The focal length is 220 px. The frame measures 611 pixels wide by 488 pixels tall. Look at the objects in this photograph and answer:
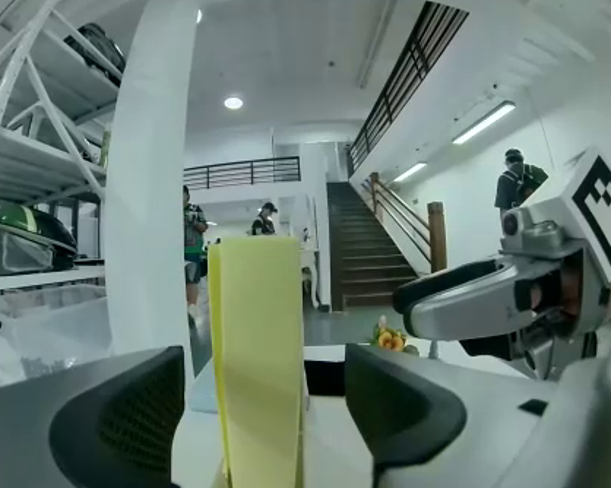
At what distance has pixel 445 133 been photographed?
3334 mm

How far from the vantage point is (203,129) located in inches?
251.66

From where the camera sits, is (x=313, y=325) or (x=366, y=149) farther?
(x=366, y=149)

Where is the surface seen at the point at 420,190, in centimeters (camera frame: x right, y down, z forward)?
(275.5, -124.2, 504.4)

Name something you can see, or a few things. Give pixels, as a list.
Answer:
- folder (256,374)

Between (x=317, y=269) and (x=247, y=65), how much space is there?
17.960ft

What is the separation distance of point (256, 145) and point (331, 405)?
725.8 centimetres

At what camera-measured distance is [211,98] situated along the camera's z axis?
5.469 m

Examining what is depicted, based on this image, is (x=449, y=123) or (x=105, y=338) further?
(x=449, y=123)

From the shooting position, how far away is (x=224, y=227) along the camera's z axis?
6.894 meters

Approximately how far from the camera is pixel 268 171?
21.344 feet

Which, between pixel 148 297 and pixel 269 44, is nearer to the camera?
pixel 148 297

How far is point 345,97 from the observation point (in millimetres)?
6197

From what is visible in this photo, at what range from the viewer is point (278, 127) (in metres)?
6.637

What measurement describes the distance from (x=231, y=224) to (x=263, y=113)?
3.784 meters

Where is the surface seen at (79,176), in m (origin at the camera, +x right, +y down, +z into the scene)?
(-0.946, -0.294, 0.620)

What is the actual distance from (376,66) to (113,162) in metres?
7.022

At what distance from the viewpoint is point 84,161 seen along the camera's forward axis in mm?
514
